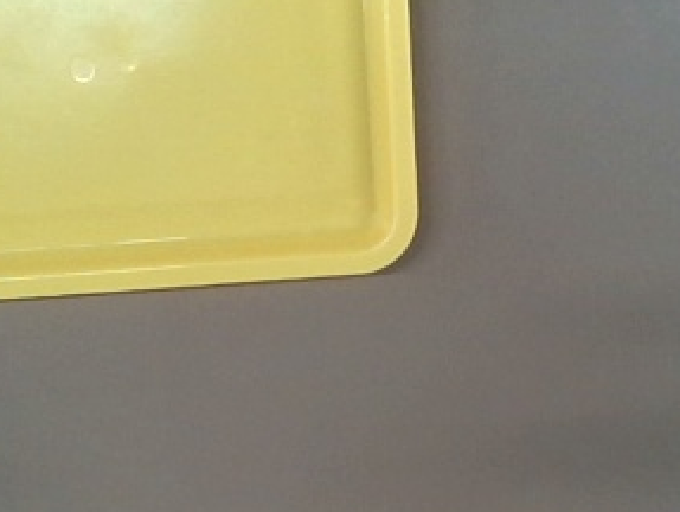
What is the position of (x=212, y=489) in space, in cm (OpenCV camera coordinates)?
(-8.8, 16.0, 61.7)

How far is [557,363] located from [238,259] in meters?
0.22

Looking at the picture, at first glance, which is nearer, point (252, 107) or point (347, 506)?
point (252, 107)

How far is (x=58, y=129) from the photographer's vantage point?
575 millimetres

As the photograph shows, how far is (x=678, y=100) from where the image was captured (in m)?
0.57

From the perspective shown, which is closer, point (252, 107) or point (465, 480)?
point (252, 107)

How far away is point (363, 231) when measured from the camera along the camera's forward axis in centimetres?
58.0

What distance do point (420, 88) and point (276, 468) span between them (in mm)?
265

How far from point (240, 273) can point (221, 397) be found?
92 millimetres

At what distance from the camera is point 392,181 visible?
560 mm

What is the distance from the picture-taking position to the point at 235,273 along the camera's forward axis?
568 millimetres

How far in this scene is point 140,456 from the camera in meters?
0.61

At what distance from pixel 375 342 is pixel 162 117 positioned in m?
0.19

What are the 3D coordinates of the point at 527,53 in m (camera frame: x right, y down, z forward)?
(0.113, -0.121, 0.566)

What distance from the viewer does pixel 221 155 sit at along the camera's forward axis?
57.8 cm

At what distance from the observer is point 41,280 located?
0.57 metres

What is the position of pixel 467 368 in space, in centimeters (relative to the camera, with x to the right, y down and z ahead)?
(8.4, 7.5, 60.1)

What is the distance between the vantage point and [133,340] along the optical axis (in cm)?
59.8

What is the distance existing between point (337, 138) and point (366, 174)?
0.03 metres

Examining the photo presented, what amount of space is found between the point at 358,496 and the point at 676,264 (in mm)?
260
